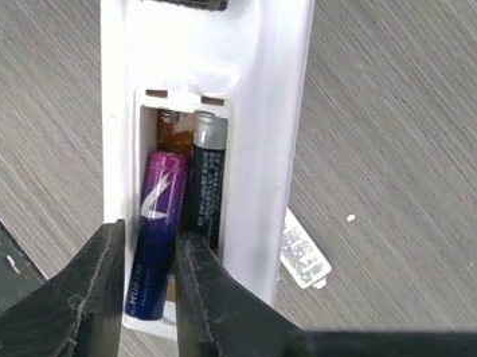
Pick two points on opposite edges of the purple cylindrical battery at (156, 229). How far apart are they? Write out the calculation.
Physical size ≈ 4.1 cm
Edge pixels: (142, 318), (169, 153)
Size in pixels = √((169 - 142)² + (318 - 153)²) = 167 px
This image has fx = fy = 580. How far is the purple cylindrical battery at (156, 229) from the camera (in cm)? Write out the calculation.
Distance = focal length × physical size / size in pixels = 580 × 4.1 / 167 = 14.2 cm
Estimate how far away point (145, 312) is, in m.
0.14
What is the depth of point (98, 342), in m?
0.10
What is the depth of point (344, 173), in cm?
37.2
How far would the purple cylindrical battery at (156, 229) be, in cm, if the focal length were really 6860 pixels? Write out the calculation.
Distance = focal length × physical size / size in pixels = 6860 × 4.1 / 167 = 168.4 cm
